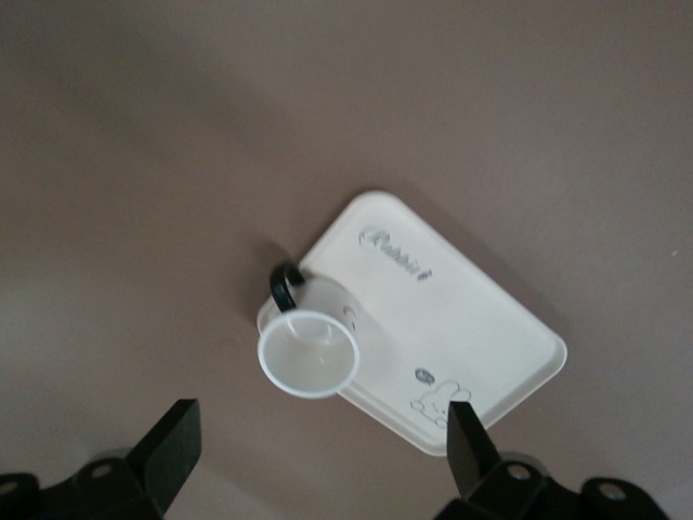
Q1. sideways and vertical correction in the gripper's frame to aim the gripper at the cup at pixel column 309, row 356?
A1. Left 3 cm / down 6 cm.

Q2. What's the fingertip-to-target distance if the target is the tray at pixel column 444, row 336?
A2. 33 cm.

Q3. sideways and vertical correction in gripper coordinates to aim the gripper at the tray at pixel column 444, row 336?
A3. Right 12 cm / down 5 cm.

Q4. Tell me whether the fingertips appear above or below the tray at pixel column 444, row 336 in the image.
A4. Below.

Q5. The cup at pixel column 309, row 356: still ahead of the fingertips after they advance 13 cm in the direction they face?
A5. Yes.

